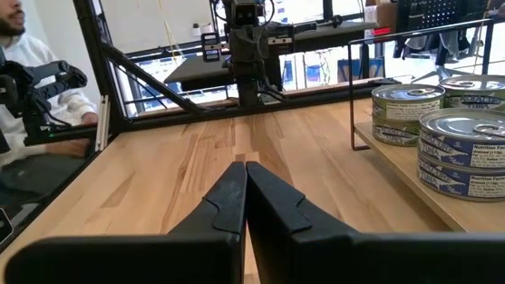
**Question:** Distance from the end of the fingers to the blue-labelled tuna tin at (470, 184), please.
[A] 48.6 centimeters
[B] 27.6 centimeters
**Answer:** [B]

**Question:** Should the TCP slide left or right to align with the green-labelled tuna tin at (403, 101)?
[A] right
[B] left
**Answer:** [A]

**Question:** how far is the green-labelled tuna tin at (403, 101) in front of gripper along the direction its pointing
[A] 26.8 centimeters
[B] 41.5 centimeters
[C] 64.1 centimeters
**Answer:** [A]

